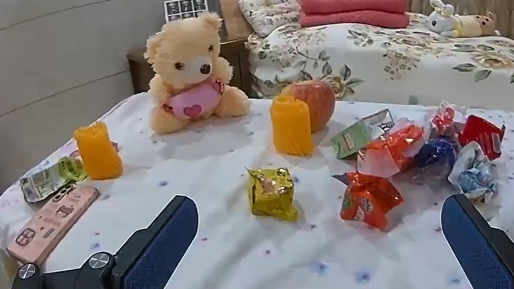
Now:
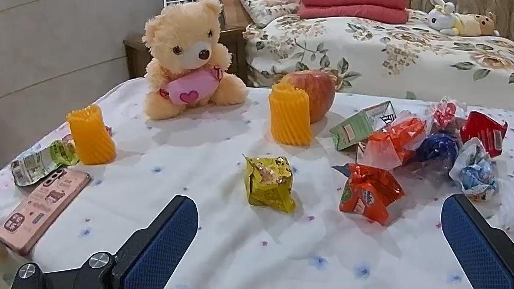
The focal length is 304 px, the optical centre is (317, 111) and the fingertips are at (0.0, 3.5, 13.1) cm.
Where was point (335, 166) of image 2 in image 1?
[335, 175]
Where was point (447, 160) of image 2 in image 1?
[446, 165]
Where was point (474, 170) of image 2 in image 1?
[472, 174]
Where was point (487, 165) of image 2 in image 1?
[486, 168]
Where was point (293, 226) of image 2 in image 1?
[296, 234]
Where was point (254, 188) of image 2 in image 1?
[256, 199]
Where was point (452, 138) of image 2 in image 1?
[451, 143]
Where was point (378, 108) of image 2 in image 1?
[376, 117]
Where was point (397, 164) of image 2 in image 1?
[396, 171]
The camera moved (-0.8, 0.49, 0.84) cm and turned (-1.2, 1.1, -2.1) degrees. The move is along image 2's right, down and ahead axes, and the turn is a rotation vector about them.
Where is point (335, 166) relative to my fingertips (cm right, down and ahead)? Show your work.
Match in image 1: (335, 175)
Lens distortion: small
With the camera's turn undone = (335, 175) rotated by (1.2, -1.1, 2.1) degrees = (327, 169)
Disparity in x = 327 − 335 = -8 px, too small to triangulate
Depth by eye ≈ 35.1 cm
Right of the camera = (x − centre x) × depth / focal length = (335 − 317) × 35.1 / 304 = 2.1 cm
Down from the camera = (y − centre y) × depth / focal length = (166 − 111) × 35.1 / 304 = 6.4 cm
From the fingertips = (right, down, depth) − fingertips = (2.1, 6.4, 35.1) − (0.0, 3.5, 13.1) = (2.1, 2.9, 22.0) cm
Would the fingertips close on that exact spot? no
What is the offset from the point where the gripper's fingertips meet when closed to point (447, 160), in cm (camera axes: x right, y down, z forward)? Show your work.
Match in image 1: (446, 165)
Lens distortion: too large to triangulate
Depth by eye ≈ 31.4 cm
Right of the camera ≈ 14.6 cm
Down from the camera ≈ 5.4 cm
From the fingertips = (right, down, depth) − fingertips = (14.6, 5.4, 31.4) − (0.0, 3.5, 13.1) = (14.6, 1.9, 18.3) cm
Would the fingertips close on that exact spot? no
